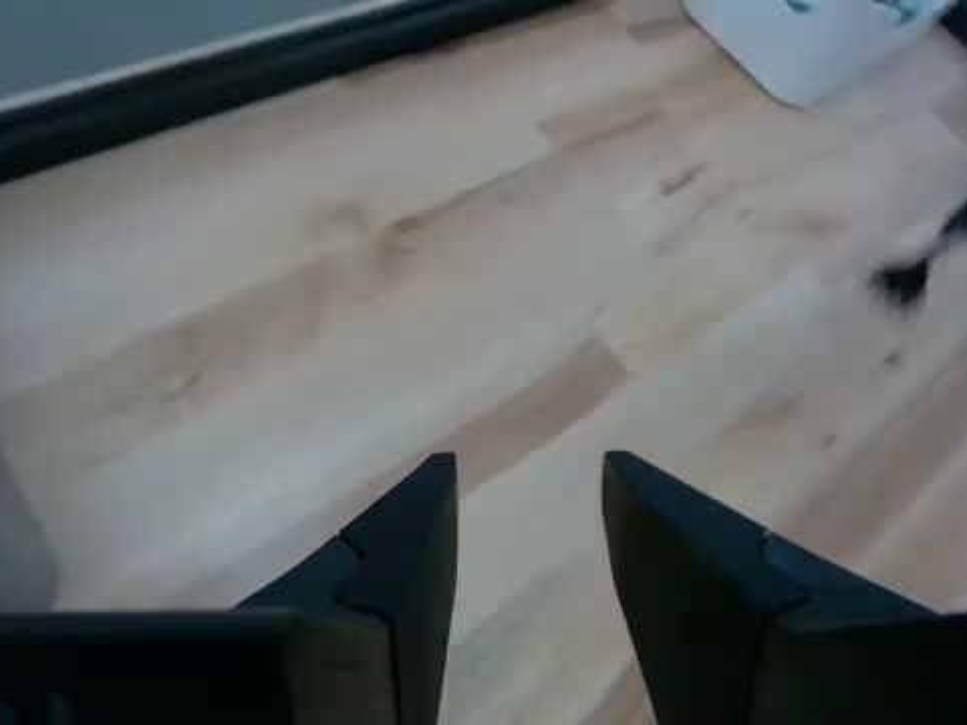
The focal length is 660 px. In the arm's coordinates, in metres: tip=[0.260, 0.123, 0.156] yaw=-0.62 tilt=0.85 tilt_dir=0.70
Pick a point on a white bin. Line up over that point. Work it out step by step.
White bin: at (808, 43)
Spot straight below the gripper: (388, 603)
Error right in the image ~ 0.236 m
Error up in the image ~ 0.330 m
Image right, in the arm's axes = (cos(yaw), sin(yaw)) = (cos(-0.62), sin(-0.62)) = (0.814, -0.581)
Image up, in the arm's axes = (-sin(yaw), cos(yaw)) = (0.581, 0.814)
Move = error right * image right + error up * image up = 0.236 * (0.814, -0.581) + 0.330 * (0.581, 0.814) = (0.384, 0.132) m
New position = tip + move = (0.260, 0.123) + (0.384, 0.132) = (0.644, 0.255) m
Distance to move = sqrt(0.384**2 + 0.132**2) = 0.406 m
Lined up before moving (within 0.02 m)? 0.406 >= 0.02, so no
